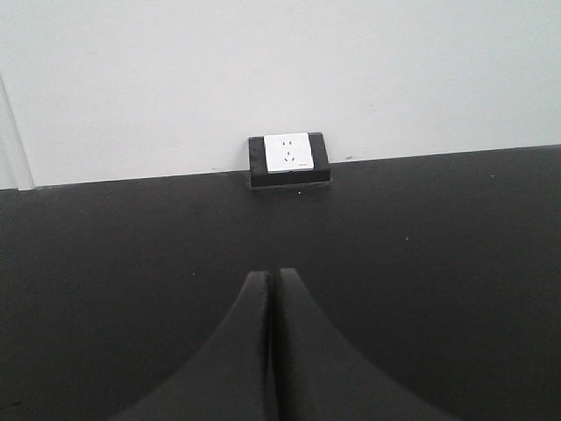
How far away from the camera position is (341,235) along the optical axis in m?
0.623

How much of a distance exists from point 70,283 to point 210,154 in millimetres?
381

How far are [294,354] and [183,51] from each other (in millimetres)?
762

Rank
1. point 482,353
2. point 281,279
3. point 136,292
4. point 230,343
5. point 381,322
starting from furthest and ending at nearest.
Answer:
point 136,292
point 381,322
point 482,353
point 281,279
point 230,343

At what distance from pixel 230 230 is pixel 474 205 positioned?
15.04 inches

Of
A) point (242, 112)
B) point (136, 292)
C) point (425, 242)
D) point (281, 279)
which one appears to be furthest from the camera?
point (242, 112)

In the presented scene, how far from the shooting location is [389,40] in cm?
78.8

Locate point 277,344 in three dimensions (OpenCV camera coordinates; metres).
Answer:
(0.001, 0.037, 0.105)

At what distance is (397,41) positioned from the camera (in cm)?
79.0

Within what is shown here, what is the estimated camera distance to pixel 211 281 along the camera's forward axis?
542mm

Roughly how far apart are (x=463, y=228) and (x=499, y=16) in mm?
423

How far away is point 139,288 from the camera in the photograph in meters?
0.539

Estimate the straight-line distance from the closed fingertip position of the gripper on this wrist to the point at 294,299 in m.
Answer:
0.024

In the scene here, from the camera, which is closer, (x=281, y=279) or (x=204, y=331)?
(x=281, y=279)

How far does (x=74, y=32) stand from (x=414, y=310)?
686mm

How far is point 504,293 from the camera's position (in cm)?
49.0

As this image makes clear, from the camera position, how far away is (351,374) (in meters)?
0.069

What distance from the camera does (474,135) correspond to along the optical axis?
88.1 cm

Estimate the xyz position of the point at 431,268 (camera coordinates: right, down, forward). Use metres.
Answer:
(0.199, 0.097, 0.540)

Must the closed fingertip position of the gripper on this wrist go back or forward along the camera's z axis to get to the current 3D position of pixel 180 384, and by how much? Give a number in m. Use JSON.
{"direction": "back", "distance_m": 0.054}

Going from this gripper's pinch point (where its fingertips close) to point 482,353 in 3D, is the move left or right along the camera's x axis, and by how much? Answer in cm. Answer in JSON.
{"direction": "right", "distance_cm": 20.0}

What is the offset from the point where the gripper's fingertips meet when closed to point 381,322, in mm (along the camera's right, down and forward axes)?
(116, 109, 339)

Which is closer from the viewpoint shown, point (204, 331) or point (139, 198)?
point (204, 331)

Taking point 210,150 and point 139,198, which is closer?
point 139,198

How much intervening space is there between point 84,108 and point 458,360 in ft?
2.358

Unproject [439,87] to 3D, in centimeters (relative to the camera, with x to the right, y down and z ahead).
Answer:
(32.1, -19.8, 83.4)

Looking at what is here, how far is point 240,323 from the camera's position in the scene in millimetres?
87
